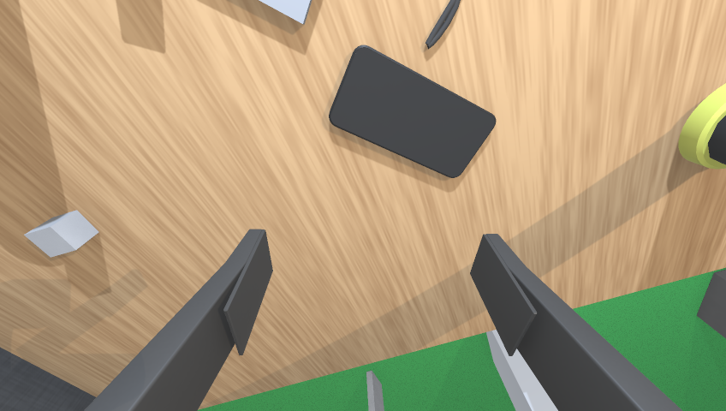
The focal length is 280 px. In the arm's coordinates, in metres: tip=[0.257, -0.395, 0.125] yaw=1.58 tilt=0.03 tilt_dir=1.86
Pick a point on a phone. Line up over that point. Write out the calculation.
Phone: pixel (408, 113)
Spot straight below the gripper: (359, 138)
Error right in the picture ≈ 0.044 m
Error up in the picture ≈ 0.027 m
Picture right, in the arm's axes = (cos(yaw), sin(yaw)) = (cos(1.58), sin(1.58)) = (-0.009, 1.000)
Picture up, in the arm's axes = (-sin(yaw), cos(yaw)) = (-1.000, -0.009)
Move = error right × picture right + error up × picture up = 0.044 × (-0.009, 1.000) + 0.027 × (-1.000, -0.009) = (-0.027, 0.044) m
Target = tip + move = (0.257, -0.395) + (-0.027, 0.044) = (0.230, -0.351) m
Length of the move = √((-0.027)² + 0.044²) = 0.052 m
Lined up before the move (within 0.02 m)? 0.052 ≥ 0.02, so no
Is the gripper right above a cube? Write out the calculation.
Cube: pixel (62, 234)
Spot straight below the gripper: (359, 138)
Error right in the picture ≈ -0.292 m
Error up in the picture ≈ -0.093 m
Picture right, in the arm's axes = (cos(yaw), sin(yaw)) = (cos(1.58), sin(1.58)) = (-0.009, 1.000)
Picture up, in the arm's axes = (-sin(yaw), cos(yaw)) = (-1.000, -0.009)
Move = error right × picture right + error up × picture up = -0.292 × (-0.009, 1.000) + (-0.093) × (-1.000, -0.009) = (0.096, -0.291) m
Target = tip + move = (0.257, -0.395) + (0.096, -0.291) = (0.353, -0.686) m
Length of the move = √(0.096² + (-0.291)²) = 0.306 m
Lined up (within 0.02 m)? 0.306 ≥ 0.02, so no
